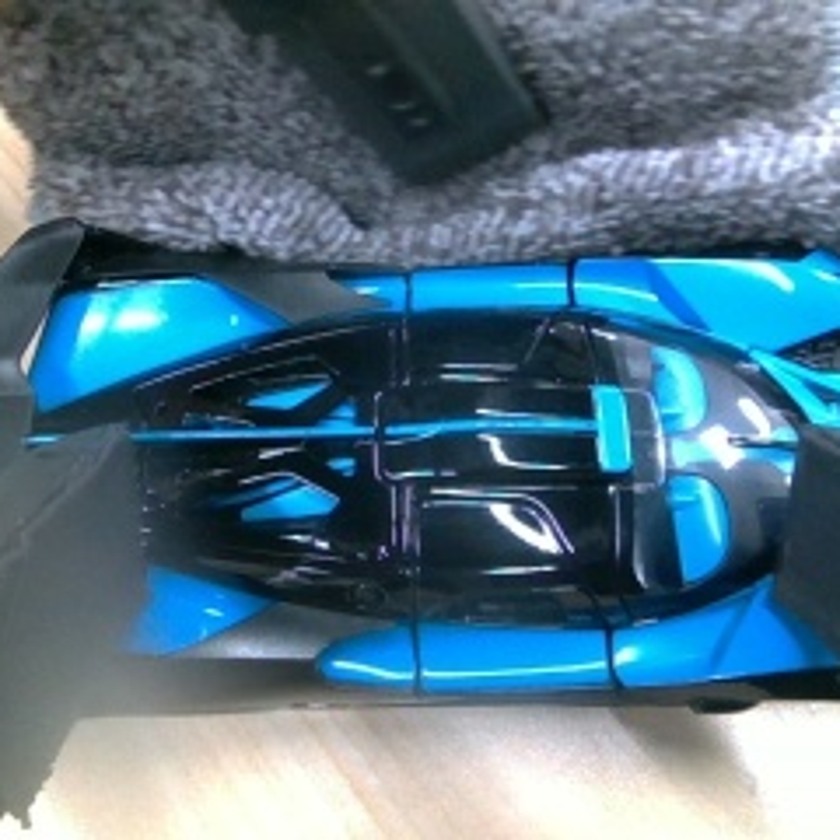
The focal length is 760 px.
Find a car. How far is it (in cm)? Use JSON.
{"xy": [467, 449], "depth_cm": 9.4}
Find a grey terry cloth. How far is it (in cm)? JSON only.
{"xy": [698, 152], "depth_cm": 11.3}
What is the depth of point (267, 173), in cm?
11.7
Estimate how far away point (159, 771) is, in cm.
11.4
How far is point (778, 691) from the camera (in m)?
0.094
